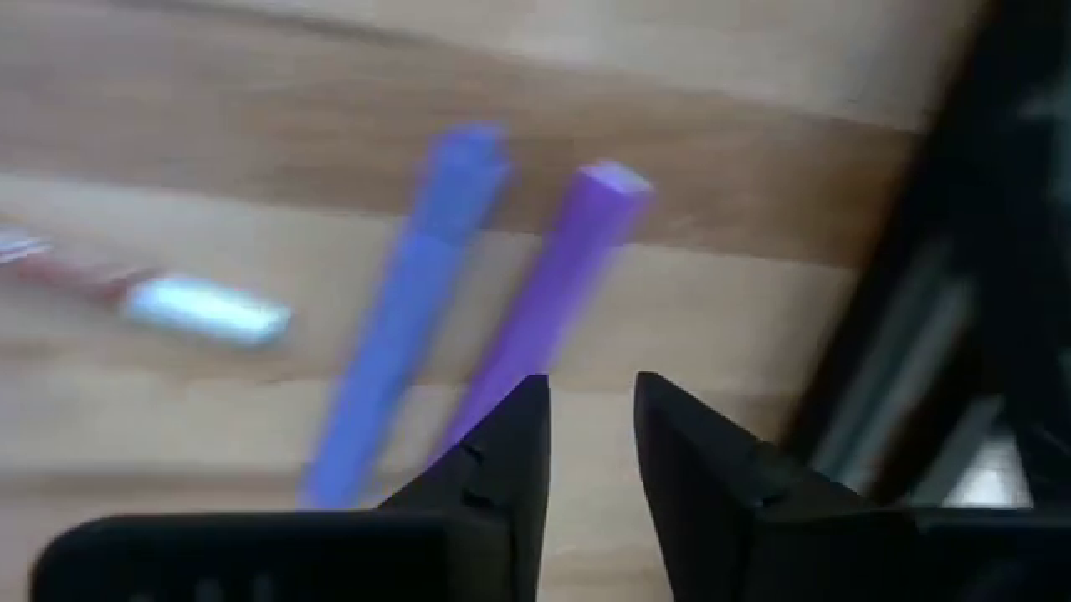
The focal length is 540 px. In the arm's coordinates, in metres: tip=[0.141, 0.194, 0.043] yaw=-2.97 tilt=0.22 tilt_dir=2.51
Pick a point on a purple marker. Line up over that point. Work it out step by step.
Purple marker: at (608, 199)
Going straight down, the gripper lands at: (555, 274)
Offset right in the image ~ 0.016 m
Offset up in the image ~ 0.021 m
Image right, in the arm's axes = (cos(yaw), sin(yaw)) = (cos(-2.97), sin(-2.97)) = (-0.985, -0.171)
Image up, in the arm's axes = (-sin(yaw), cos(yaw)) = (0.171, -0.985)
Move = offset right * image right + offset up * image up = 0.016 * (-0.985, -0.171) + 0.021 * (0.171, -0.985) = (-0.012, -0.023) m
Goal = tip + move = (0.141, 0.194) + (-0.012, -0.023) = (0.129, 0.171) m
Distance to move = sqrt((-0.012)**2 + (-0.023)**2) = 0.026 m
Already lined up (within 0.02 m)? 0.026 >= 0.02, so no
